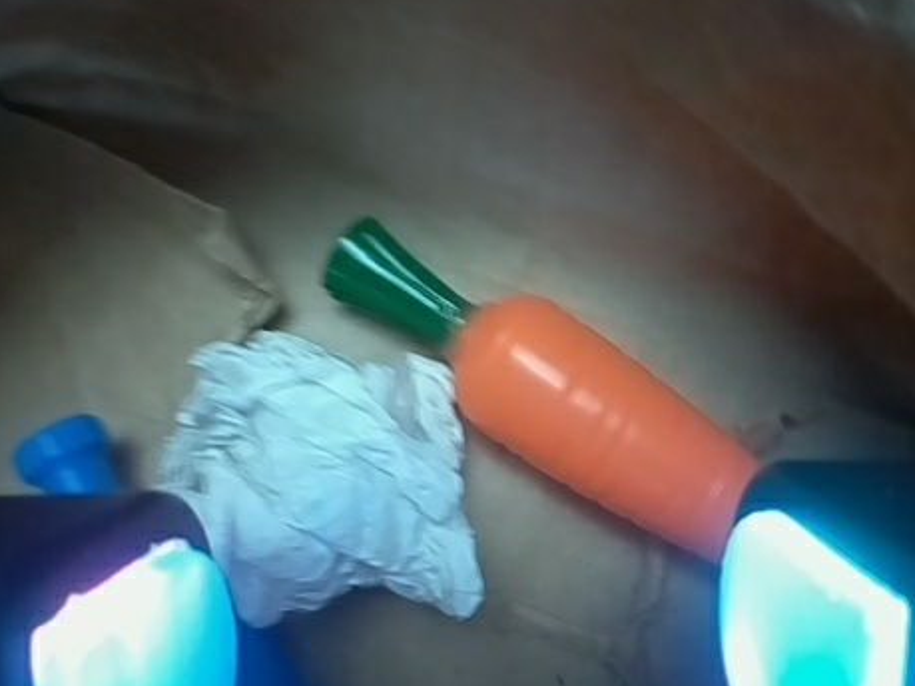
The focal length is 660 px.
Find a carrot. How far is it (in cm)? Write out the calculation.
Location: (543, 381)
Opposite edges: (500, 442), (579, 324)
Size in pixels = sqrt((579 - 500)**2 + (442 - 324)**2) = 142 px
Physical size ~ 2.7 cm
Distance = focal length * physical size / size in pixels = 660 * 2.7 / 142 = 12.5 cm
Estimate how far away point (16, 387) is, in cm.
14.7
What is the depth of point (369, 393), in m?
0.10
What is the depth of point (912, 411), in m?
0.13
